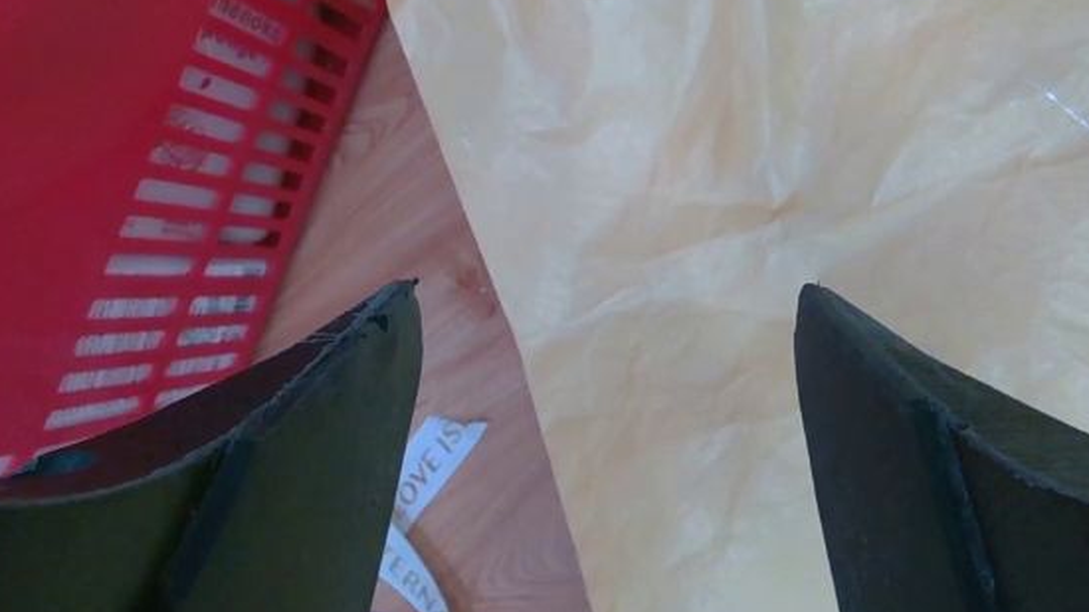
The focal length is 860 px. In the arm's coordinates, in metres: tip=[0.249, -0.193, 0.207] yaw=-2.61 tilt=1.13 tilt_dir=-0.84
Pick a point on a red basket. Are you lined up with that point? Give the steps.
Red basket: pixel (58, 90)
Going straight down, the gripper lands at: (797, 339)
Gap right in the picture ≈ -0.205 m
Gap up in the picture ≈ 0.072 m
Picture right, in the arm's axes = (cos(yaw), sin(yaw)) = (cos(-2.61), sin(-2.61)) = (-0.862, -0.507)
Picture up, in the arm's axes = (-sin(yaw), cos(yaw)) = (0.507, -0.862)
Move = gap right * picture right + gap up * picture up = -0.205 * (-0.862, -0.507) + 0.072 * (0.507, -0.862) = (0.213, 0.042) m
New position = tip + move = (0.249, -0.193) + (0.213, 0.042) = (0.462, -0.151) m
Length of the move = sqrt(0.213^2 + 0.042^2) = 0.217 m
Lined up (within 0.02 m)? 0.217 >= 0.02, so no
